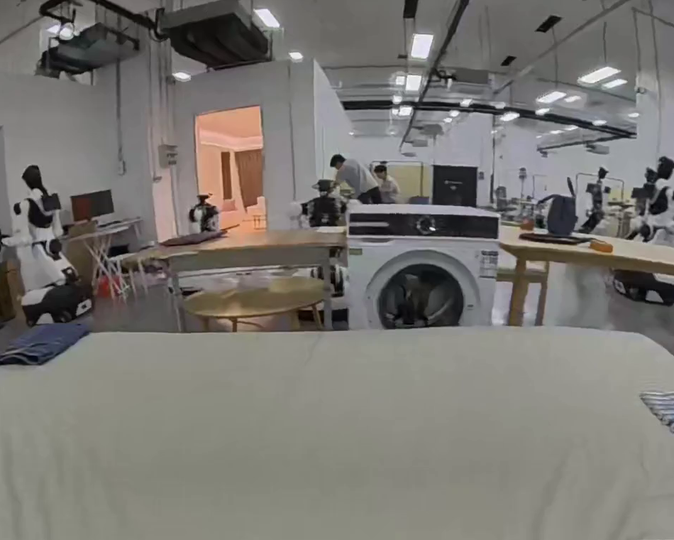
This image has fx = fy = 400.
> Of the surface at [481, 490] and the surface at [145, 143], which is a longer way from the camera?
surface at [145, 143]
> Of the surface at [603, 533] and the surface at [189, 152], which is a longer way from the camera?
surface at [189, 152]
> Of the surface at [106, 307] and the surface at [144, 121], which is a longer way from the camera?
surface at [144, 121]
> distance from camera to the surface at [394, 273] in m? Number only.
1.57
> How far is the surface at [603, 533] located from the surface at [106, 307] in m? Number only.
4.38
